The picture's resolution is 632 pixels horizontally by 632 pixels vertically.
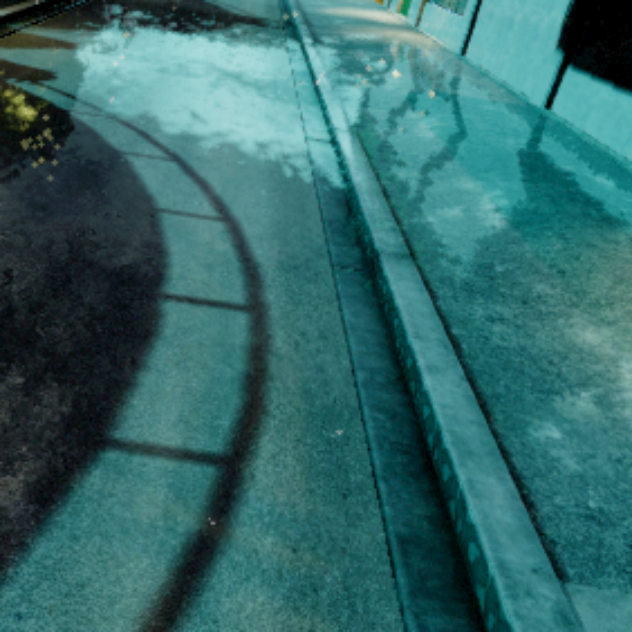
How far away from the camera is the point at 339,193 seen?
9.48 m

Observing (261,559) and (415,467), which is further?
(415,467)

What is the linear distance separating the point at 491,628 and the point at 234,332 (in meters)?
2.97

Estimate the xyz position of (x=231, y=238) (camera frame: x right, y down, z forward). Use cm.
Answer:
(-93, -82, 758)

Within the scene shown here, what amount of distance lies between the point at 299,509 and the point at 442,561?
806 mm

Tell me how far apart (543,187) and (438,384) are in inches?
284

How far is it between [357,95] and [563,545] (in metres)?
14.3

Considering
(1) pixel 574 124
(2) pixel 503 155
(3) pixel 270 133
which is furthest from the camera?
(1) pixel 574 124

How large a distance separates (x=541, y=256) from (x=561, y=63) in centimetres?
988

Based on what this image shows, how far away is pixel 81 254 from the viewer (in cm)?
646

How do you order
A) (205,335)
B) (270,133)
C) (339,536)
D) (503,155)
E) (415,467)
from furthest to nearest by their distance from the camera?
1. (503,155)
2. (270,133)
3. (205,335)
4. (415,467)
5. (339,536)

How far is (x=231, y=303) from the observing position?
247 inches

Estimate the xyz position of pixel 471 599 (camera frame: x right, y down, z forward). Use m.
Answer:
(0.75, 1.45, 3.85)

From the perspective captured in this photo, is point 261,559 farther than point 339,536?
No

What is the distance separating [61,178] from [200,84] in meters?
7.02

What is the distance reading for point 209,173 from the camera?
369 inches

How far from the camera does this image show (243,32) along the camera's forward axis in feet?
73.9

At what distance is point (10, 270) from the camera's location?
19.3ft

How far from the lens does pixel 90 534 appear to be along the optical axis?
3.59 m

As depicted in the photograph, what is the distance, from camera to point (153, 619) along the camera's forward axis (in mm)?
3254

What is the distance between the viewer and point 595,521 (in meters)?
5.16

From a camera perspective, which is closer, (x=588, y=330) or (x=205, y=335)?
(x=205, y=335)

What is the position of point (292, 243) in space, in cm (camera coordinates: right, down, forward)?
(-31, -78, 783)
